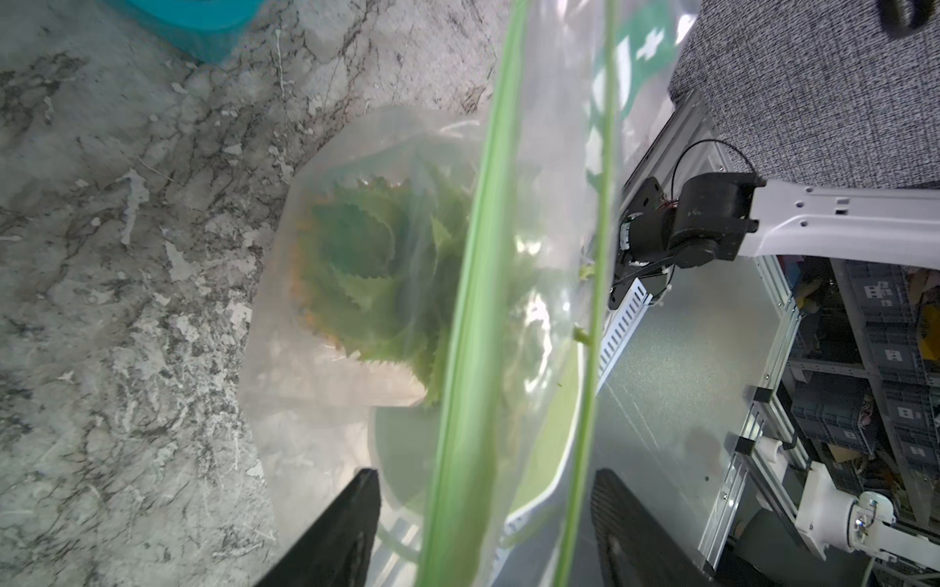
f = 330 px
The horizontal and vertical correction to target the teal basket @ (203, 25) is 13.5 cm left and 12.7 cm up.
